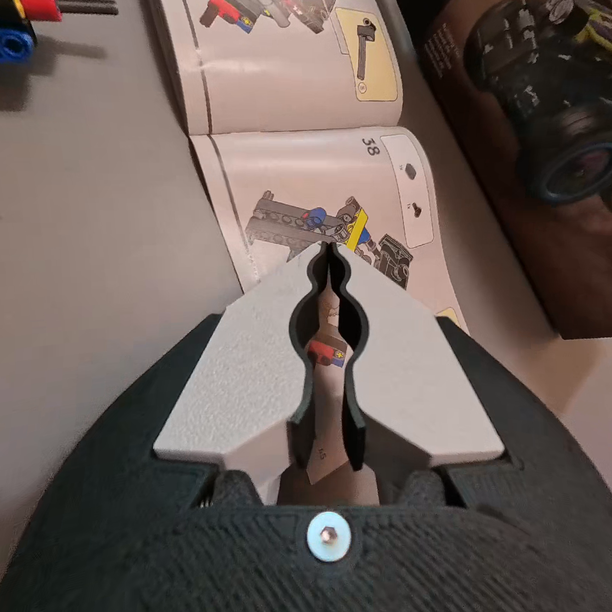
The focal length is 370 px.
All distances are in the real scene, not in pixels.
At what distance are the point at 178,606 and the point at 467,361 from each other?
0.065m

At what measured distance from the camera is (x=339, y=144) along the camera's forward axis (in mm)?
152

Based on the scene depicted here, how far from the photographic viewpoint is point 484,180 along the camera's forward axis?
0.197 m

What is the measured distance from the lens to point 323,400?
0.144 metres

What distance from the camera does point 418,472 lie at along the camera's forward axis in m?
0.061

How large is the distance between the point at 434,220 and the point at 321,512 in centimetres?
15.4

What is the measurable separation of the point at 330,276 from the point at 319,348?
0.029 m

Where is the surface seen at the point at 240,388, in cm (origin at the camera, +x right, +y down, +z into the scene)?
(-1.3, 1.6, 7.7)

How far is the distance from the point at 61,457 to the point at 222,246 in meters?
0.078

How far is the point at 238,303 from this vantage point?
100 mm

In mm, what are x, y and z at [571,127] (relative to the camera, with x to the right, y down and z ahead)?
(118, -80, 152)

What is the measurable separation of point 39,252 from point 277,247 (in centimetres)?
7.4

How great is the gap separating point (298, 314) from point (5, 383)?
0.266 ft

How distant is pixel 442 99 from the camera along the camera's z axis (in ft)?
0.632

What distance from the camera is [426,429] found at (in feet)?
0.224

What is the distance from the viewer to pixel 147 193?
0.128 meters

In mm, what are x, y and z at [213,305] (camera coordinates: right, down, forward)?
(-32, -1, 132)

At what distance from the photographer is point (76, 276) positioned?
0.116m
